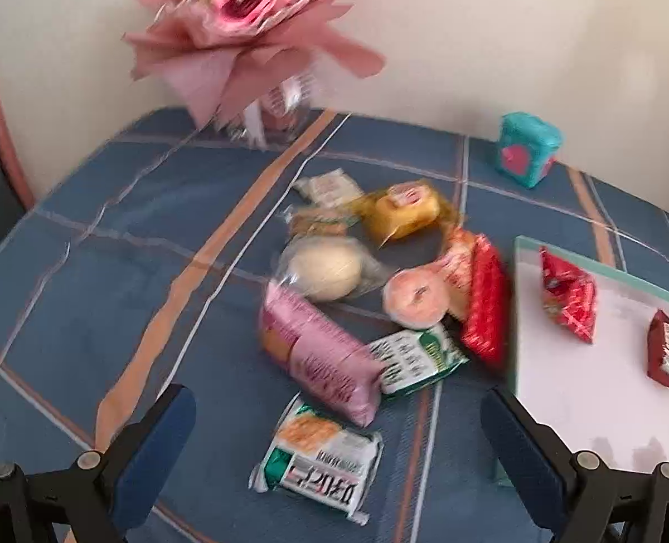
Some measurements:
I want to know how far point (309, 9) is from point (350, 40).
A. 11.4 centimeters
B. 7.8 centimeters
B. 7.8 centimeters
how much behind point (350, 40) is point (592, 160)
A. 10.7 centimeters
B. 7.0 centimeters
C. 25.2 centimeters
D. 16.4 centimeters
A. 10.7 centimeters
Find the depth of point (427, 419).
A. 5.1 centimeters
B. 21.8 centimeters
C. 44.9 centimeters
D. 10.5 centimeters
B. 21.8 centimeters
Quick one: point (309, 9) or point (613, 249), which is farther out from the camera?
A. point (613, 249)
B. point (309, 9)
A. point (613, 249)
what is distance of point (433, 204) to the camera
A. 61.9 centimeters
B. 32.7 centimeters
B. 32.7 centimeters
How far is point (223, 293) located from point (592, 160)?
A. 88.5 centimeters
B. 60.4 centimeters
B. 60.4 centimeters
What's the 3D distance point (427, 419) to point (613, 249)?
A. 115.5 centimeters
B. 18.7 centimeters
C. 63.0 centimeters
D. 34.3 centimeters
D. 34.3 centimeters
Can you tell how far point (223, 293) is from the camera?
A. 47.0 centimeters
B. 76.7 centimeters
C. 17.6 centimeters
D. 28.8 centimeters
D. 28.8 centimeters
